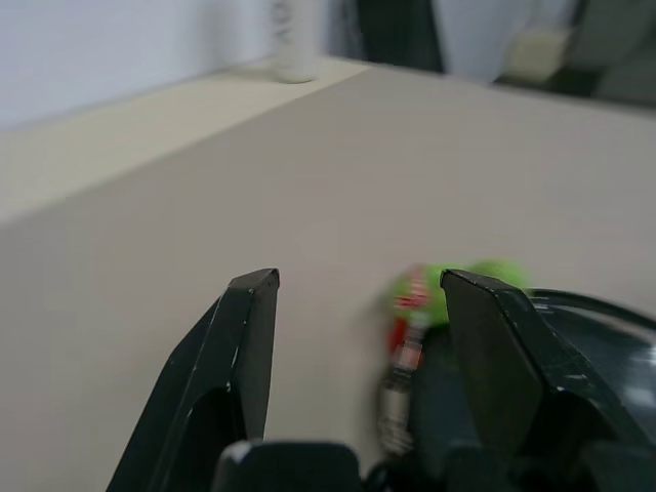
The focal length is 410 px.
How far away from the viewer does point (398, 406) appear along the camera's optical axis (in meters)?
0.19

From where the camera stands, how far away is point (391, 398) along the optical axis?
0.19 m

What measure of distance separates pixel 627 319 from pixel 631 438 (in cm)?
22.5

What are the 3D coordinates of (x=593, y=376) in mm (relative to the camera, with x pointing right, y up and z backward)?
(42, -20, -62)

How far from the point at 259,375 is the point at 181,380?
0.056 ft

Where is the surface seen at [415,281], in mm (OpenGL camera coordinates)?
(54, -19, -241)

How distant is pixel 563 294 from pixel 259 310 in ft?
0.76

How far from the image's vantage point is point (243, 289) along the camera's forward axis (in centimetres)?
7.9

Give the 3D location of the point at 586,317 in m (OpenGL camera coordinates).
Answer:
(0.156, -0.040, -0.237)

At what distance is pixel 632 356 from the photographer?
0.716ft

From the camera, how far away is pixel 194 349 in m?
0.07

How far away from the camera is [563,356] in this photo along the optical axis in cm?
6.5

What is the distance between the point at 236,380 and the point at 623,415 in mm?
59

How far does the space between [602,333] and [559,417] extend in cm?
20.9

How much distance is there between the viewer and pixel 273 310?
0.310 feet

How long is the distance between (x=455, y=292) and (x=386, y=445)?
11.4cm

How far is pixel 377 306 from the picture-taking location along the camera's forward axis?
25.5 cm

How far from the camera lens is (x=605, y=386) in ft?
0.20
